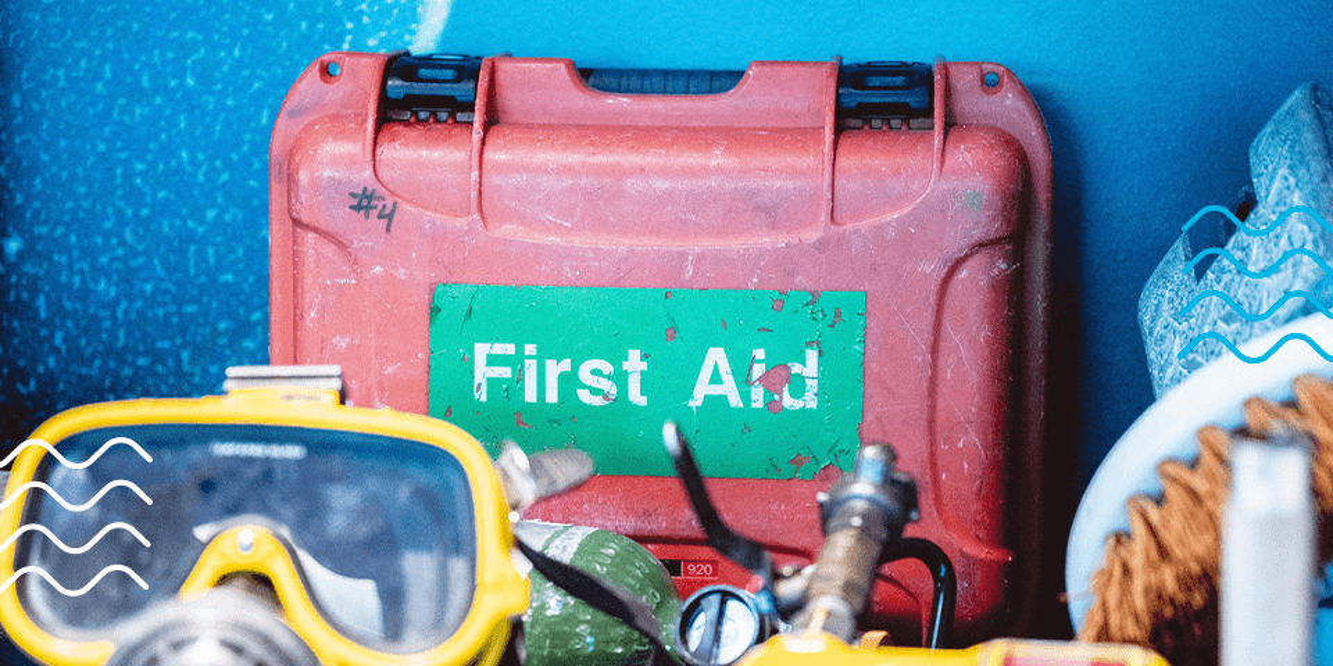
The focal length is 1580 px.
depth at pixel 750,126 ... 83 cm
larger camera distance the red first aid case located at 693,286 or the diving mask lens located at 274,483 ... the red first aid case
